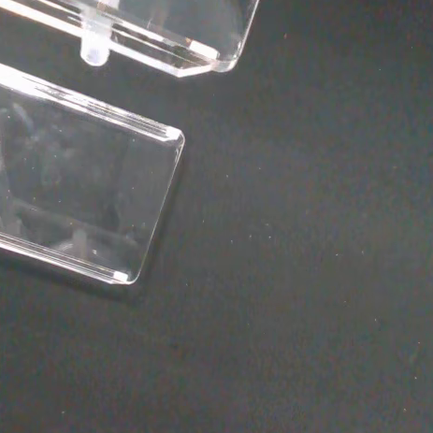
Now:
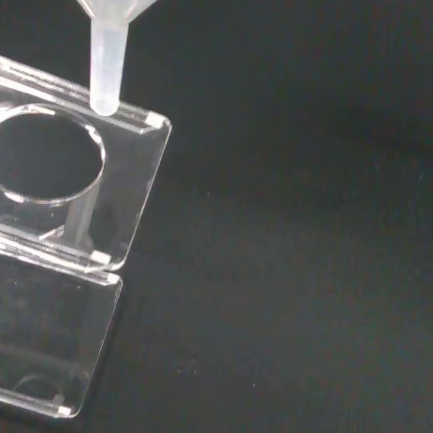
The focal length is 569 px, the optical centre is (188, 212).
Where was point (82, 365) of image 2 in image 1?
[139, 226]
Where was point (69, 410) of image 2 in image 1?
[126, 275]
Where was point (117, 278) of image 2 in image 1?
[178, 132]
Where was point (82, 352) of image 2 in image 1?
[139, 213]
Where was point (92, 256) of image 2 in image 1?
[191, 48]
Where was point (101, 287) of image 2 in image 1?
[159, 142]
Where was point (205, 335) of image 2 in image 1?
[279, 201]
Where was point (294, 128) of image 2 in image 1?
out of view
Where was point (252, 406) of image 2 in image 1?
[333, 282]
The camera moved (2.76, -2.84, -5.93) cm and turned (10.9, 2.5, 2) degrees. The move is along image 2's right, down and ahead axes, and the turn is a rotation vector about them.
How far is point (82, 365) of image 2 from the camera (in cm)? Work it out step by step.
In image 1: (139, 226)
Lens distortion: small
Corrected for the turn = (139, 226) rotated by (-10.9, -2.5, -2) degrees = (115, 339)
Parallax in x = 115 - 82 = 33 px
Pixels from centre = 115 - 188 = -73 px
Depth = (focal length * move right - pixels from centre * move ahead) / parallax = (569 * 2.76 - (-73) * (-5.93)) / 33 = (1570.44 - 432.89) / 33 = 1137.55 / 33 = 34.5 cm
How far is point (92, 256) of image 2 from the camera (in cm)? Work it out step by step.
In image 1: (191, 48)
Lens distortion: small
Corrected for the turn = (191, 48) rotated by (-10.9, -2.5, -2) degrees = (163, 161)
Parallax in y = 161 - 256 = -95 px
Pixels from centre = 161 - 212 = -51 px
Depth = (focal length * move down - pixels from centre * move ahead) / parallax = (569 * (-2.84) - (-51) * (-5.93)) / (-95) = (-1615.96 - 302.43) / (-95) = -1918.39 / (-95) = 20.2 cm
